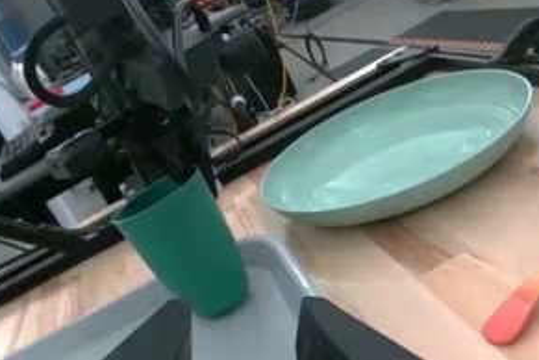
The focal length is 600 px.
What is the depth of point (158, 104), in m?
0.427
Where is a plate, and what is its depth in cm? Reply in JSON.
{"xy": [397, 153], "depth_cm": 61.7}
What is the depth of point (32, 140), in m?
1.437
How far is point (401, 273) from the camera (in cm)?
42.5
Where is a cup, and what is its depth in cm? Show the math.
Location: (171, 221)
Endpoints: (148, 187), (238, 302)
Apparent size = sqrt((238 - 148)**2 + (302 - 187)**2) = 146 px
Real size ~ 12.0 cm
Depth = focal length * real size / apparent size = 600 * 12.0 / 146 = 49.3 cm
